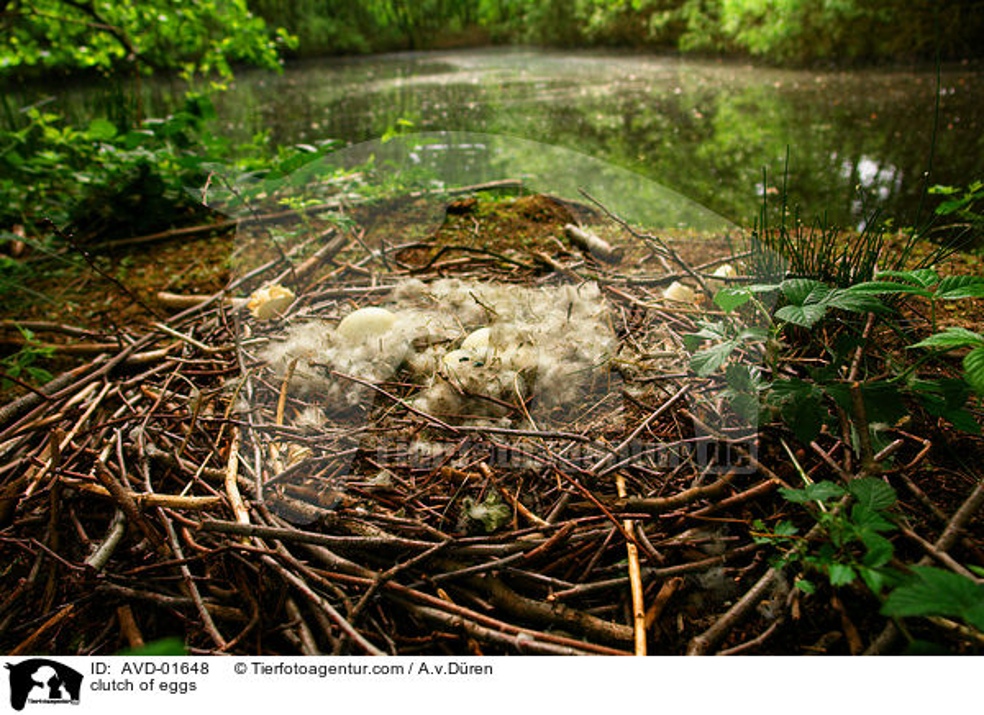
Q: Width across the leafy plant seen at (838, 532), please. Use centimetres. Format: JSON
A: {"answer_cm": 16.5}
Q: How long is the green leaf seen at (888, 289) (centimetres)? Format: JSON
A: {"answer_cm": 11.8}
Q: closer one? the leafy plant seen at (838, 532) / the bird nest seen at (400, 459)
Format: JSON
A: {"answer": "leafy plant"}
Q: Depth to the green leaf seen at (888, 289), please. Use centimetres. Format: JSON
A: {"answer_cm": 77.5}
Q: So how long's the white down in nest seen at (458, 348) (centimetres)? Format: JSON
A: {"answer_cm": 70.7}
Q: Tell me the distance from the camera to the dry stick seen at (445, 605). Use centimetres. Format: JSON
A: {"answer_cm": 74.9}
Q: how far is it the leafy plant seen at (838, 532) to the dry stick seen at (445, 605)
Use centimetres. Format: JSON
A: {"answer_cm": 49.7}
Q: What's the distance from my viewpoint to the white down in nest seen at (458, 348) (centimetres)? Format: JSON
A: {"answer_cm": 115.3}
